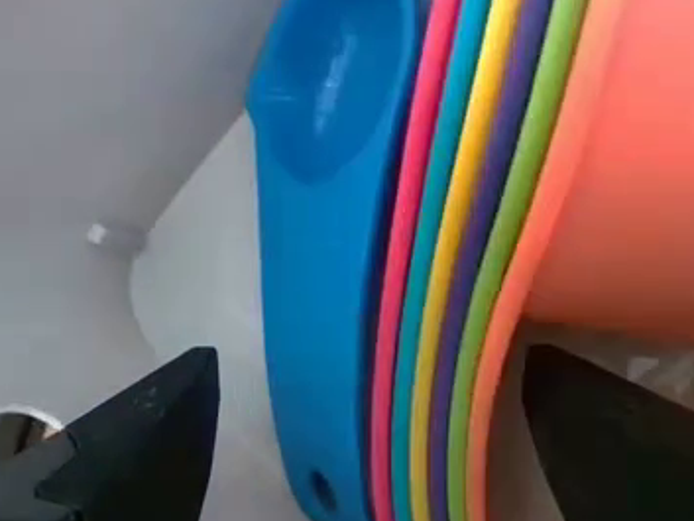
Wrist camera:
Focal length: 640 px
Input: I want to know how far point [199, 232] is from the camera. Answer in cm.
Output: 15.9 cm
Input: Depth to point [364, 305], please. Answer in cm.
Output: 11.2 cm
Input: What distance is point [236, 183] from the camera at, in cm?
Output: 15.8 cm
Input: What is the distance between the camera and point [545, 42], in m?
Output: 0.072 m
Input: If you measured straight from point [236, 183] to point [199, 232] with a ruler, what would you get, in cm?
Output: 1.6 cm
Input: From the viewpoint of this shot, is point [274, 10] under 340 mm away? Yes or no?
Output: yes
